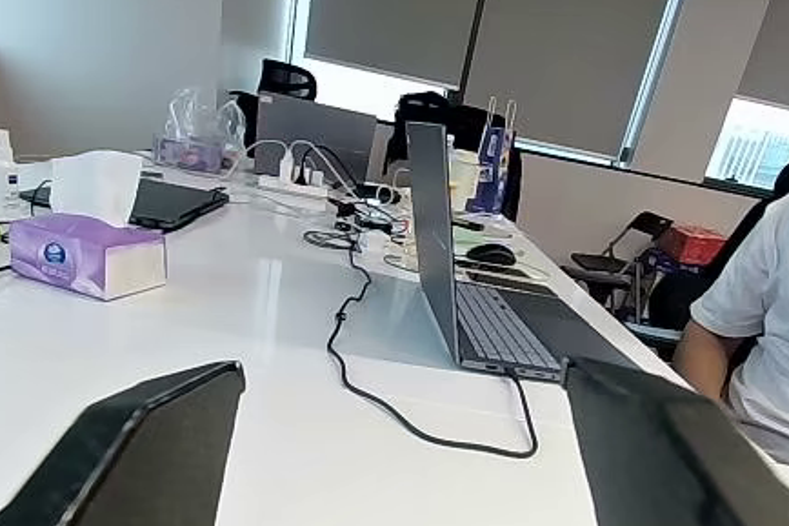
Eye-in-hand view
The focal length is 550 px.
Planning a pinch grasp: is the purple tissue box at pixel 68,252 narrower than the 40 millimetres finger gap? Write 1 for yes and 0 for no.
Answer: 0
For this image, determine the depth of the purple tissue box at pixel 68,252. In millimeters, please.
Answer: 573 millimetres.
